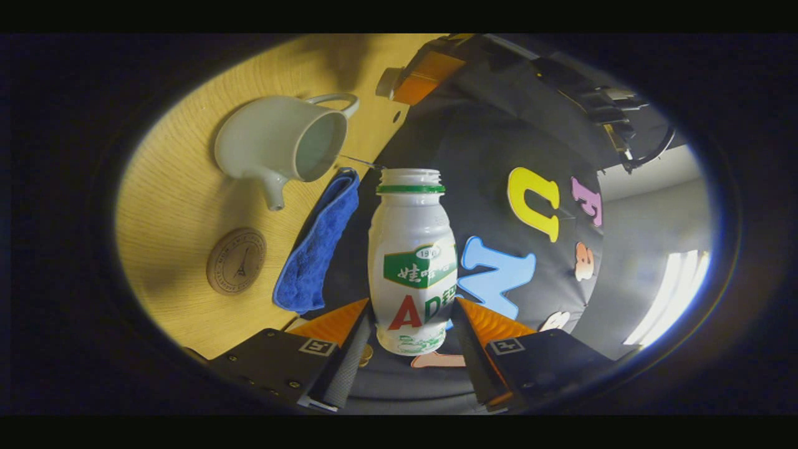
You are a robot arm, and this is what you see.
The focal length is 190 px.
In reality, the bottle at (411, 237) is 2.1 inches wide.
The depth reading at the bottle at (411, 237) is 3.9 inches.
